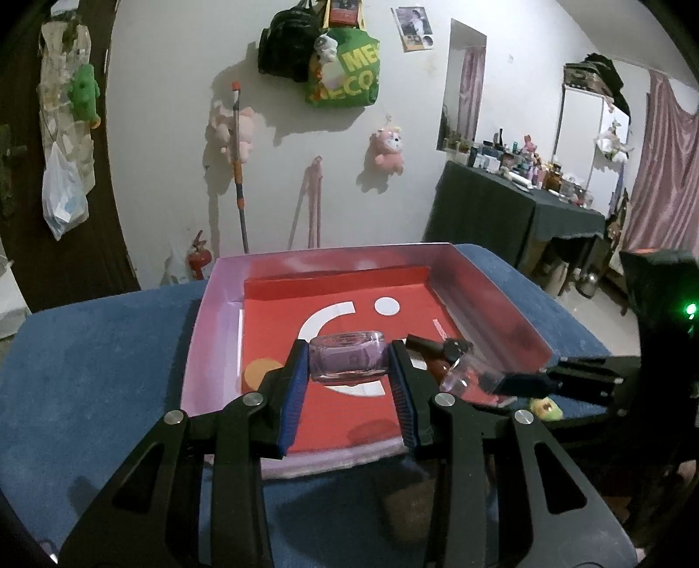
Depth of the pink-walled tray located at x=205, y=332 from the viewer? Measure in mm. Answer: 220
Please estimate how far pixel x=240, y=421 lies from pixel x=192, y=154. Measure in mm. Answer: 1294
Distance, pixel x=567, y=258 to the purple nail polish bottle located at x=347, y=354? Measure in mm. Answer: 2244
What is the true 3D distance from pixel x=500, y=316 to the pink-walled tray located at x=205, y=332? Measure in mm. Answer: 313
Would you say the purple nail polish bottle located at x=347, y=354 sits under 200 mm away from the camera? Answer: yep
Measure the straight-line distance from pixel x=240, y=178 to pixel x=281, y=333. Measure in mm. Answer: 940
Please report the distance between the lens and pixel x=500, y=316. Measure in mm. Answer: 276
